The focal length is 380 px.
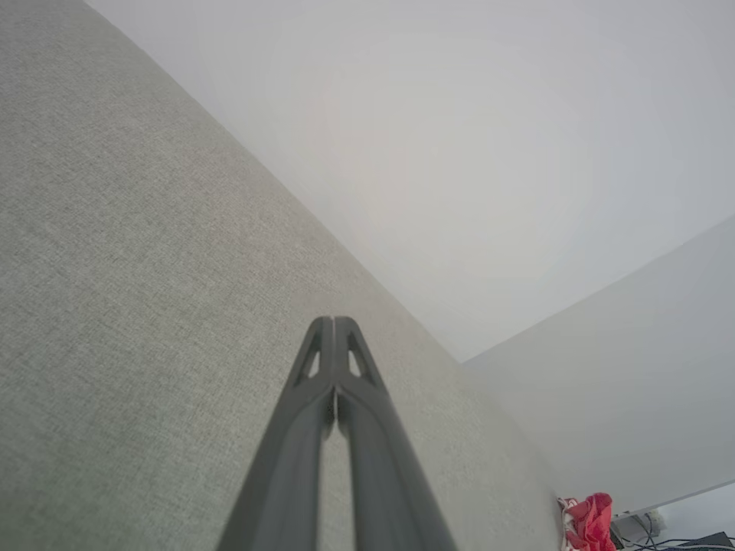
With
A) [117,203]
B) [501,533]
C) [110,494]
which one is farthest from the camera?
[501,533]

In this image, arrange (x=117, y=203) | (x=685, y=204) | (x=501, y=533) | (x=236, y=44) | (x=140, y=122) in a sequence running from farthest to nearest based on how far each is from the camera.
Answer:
(x=685, y=204) → (x=236, y=44) → (x=501, y=533) → (x=140, y=122) → (x=117, y=203)

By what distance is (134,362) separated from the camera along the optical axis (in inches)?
7.03

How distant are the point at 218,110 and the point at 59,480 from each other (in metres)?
0.641

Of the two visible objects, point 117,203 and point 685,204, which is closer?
point 117,203

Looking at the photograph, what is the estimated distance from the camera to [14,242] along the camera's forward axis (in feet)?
0.540

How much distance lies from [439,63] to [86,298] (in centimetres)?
60.0

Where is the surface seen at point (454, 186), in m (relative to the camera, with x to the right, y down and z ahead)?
(0.157, -0.162, 0.699)

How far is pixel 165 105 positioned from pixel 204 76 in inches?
12.21

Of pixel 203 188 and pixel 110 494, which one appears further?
pixel 203 188

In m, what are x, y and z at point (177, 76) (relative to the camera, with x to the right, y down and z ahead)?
(-0.317, -0.333, 0.609)

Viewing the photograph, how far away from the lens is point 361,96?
627 mm

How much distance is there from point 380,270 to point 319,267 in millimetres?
402

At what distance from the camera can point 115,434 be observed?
6.08 inches

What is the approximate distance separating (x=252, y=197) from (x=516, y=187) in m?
0.508

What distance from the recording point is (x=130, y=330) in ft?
0.611

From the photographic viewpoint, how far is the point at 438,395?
43.5cm

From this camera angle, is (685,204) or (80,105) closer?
(80,105)

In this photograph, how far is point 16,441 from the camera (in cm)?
12.7

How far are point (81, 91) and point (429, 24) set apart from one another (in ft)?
1.622

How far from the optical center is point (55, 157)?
0.697 feet

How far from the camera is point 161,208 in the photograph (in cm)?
25.7

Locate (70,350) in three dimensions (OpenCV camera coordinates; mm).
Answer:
(-137, 35, 159)
